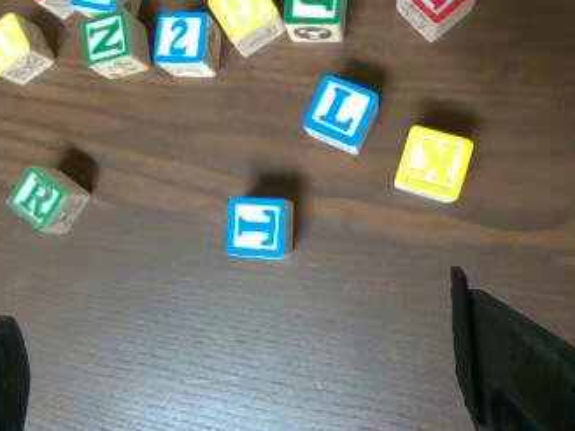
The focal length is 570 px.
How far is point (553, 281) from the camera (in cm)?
28.0
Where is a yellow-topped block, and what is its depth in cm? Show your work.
Location: (435, 153)
Edge pixels: (403, 155), (466, 173)
Apparent span = √((466 − 403)² + (173 − 155)²) = 66 px
Actual span ≈ 3.0 cm
Depth = focal length × actual span ÷ apparent span = 570 × 3.0 ÷ 66 = 25.9 cm
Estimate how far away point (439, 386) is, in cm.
28.6
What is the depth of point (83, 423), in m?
0.332
